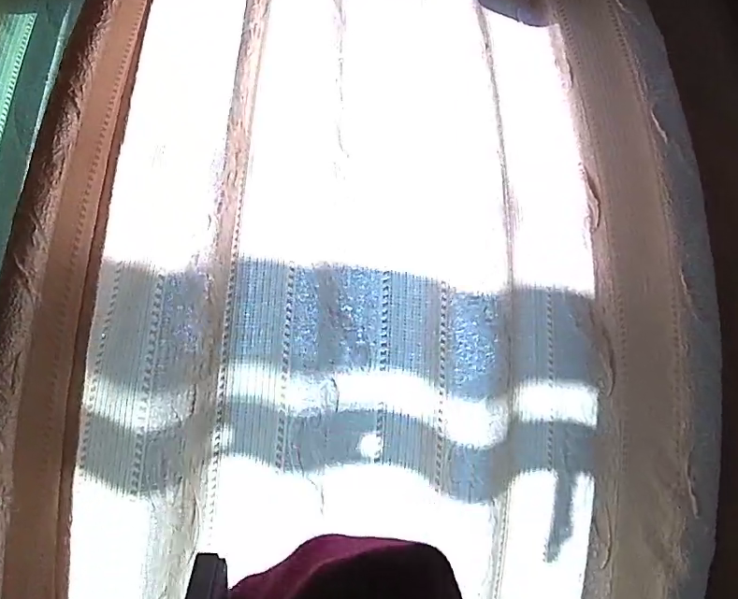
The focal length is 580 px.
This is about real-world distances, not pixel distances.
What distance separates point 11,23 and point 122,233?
0.388m

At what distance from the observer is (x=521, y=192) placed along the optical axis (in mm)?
638

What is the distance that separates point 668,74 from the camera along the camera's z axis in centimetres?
58.4

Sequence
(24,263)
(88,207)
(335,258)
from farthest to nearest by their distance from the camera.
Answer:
(335,258)
(88,207)
(24,263)

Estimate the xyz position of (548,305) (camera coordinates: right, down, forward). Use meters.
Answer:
(0.201, 0.000, 0.624)

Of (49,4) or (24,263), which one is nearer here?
(24,263)

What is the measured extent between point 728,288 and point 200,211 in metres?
0.541

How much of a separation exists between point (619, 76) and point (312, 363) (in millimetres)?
503

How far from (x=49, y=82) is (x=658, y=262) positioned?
71.3 cm

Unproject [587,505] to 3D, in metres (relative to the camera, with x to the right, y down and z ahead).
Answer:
(0.260, 0.220, 0.599)

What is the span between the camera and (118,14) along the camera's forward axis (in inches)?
20.89

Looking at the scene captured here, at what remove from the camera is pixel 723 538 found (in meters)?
0.467

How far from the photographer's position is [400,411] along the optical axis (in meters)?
0.574

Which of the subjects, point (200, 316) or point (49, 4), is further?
point (49, 4)

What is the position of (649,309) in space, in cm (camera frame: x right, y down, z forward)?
(29.9, -0.3, 56.3)

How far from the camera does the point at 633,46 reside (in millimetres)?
602

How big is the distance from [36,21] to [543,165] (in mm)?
657

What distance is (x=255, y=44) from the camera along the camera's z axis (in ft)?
1.938

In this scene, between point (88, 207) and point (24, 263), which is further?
point (88, 207)

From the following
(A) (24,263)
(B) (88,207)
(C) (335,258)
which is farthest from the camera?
(C) (335,258)

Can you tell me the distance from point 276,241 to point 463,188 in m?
0.209

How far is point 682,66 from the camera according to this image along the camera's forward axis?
0.623 m

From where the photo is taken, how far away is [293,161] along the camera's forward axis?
1.964 feet
